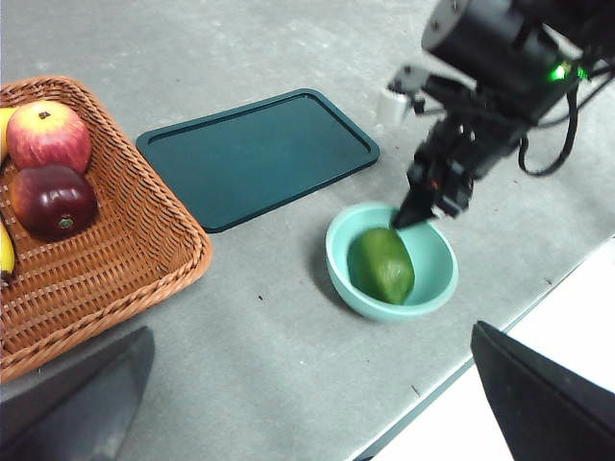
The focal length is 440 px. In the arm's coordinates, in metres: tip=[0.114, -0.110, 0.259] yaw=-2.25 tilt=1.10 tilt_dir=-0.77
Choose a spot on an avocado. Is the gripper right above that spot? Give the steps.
Avocado: at (384, 264)
Where the gripper would land: below the image
Offset right in the image: about 0.096 m
Offset up in the image: about 0.183 m
Image right, in the arm's axes = (cos(yaw), sin(yaw)) = (cos(-2.25), sin(-2.25)) = (-0.628, -0.778)
Image up, in the arm's axes = (-sin(yaw), cos(yaw)) = (0.778, -0.628)
Move = offset right * image right + offset up * image up = 0.096 * (-0.628, -0.778) + 0.183 * (0.778, -0.628) = (0.082, -0.190) m
New position = tip + move = (0.114, -0.110) + (0.082, -0.190) = (0.196, -0.300) m
Distance to move = sqrt(0.082^2 + (-0.190)^2) = 0.207 m
Lined up (within 0.02 m)? 0.207 >= 0.02, so no
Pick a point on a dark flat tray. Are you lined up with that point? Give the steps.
Dark flat tray: at (255, 155)
Where the gripper would land: below the image
Offset right in the image: about -0.034 m
Offset up in the image: about 0.354 m
Image right, in the arm's axes = (cos(yaw), sin(yaw)) = (cos(-2.25), sin(-2.25)) = (-0.628, -0.778)
Image up, in the arm's axes = (-sin(yaw), cos(yaw)) = (0.778, -0.628)
Move = offset right * image right + offset up * image up = -0.034 * (-0.628, -0.778) + 0.354 * (0.778, -0.628) = (0.297, -0.196) m
New position = tip + move = (0.114, -0.110) + (0.297, -0.196) = (0.411, -0.306) m
Distance to move = sqrt(0.297^2 + (-0.196)^2) = 0.356 m
Lined up (within 0.02 m)? 0.356 >= 0.02, so no
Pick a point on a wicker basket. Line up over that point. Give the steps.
Wicker basket: at (126, 241)
Where the gripper would land: below the image
Offset right in the image: about -0.140 m
Offset up in the image: about 0.204 m
Image right, in the arm's axes = (cos(yaw), sin(yaw)) = (cos(-2.25), sin(-2.25)) = (-0.628, -0.778)
Image up, in the arm's axes = (-sin(yaw), cos(yaw)) = (0.778, -0.628)
Move = offset right * image right + offset up * image up = -0.140 * (-0.628, -0.778) + 0.204 * (0.778, -0.628) = (0.247, -0.019) m
New position = tip + move = (0.114, -0.110) + (0.247, -0.019) = (0.361, -0.129) m
Distance to move = sqrt(0.247^2 + (-0.019)^2) = 0.248 m
Lined up before the move (within 0.02 m)? 0.248 >= 0.02, so no
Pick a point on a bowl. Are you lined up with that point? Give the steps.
Bowl: at (336, 254)
Where the gripper would land: below the image
Offset right in the image: about 0.054 m
Offset up in the image: about 0.198 m
Image right, in the arm's axes = (cos(yaw), sin(yaw)) = (cos(-2.25), sin(-2.25)) = (-0.628, -0.778)
Image up, in the arm's axes = (-sin(yaw), cos(yaw)) = (0.778, -0.628)
Move = offset right * image right + offset up * image up = 0.054 * (-0.628, -0.778) + 0.198 * (0.778, -0.628) = (0.120, -0.166) m
New position = tip + move = (0.114, -0.110) + (0.120, -0.166) = (0.234, -0.276) m
Distance to move = sqrt(0.120^2 + (-0.166)^2) = 0.205 m
Lined up (within 0.02 m)? 0.205 >= 0.02, so no
